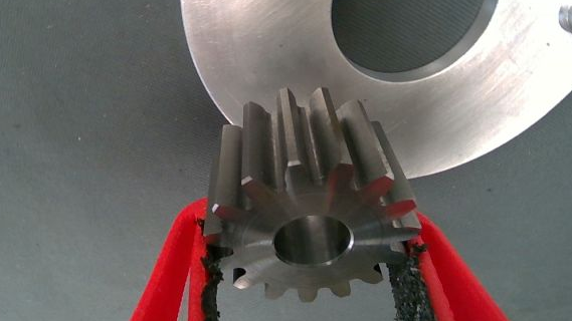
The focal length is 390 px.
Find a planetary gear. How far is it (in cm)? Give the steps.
Position in the image: (312, 203)
Edges: (207, 237), (395, 157)
Span in the image = √((395 - 207)² + (237 - 157)²) = 204 px
Physical span ≈ 4.0 cm
Distance from the camera = focal length × physical span / span in the image = 390 × 4.0 / 204 = 7.6 cm
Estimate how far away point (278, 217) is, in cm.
7.3
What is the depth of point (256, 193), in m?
0.069
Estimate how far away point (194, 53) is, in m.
0.117
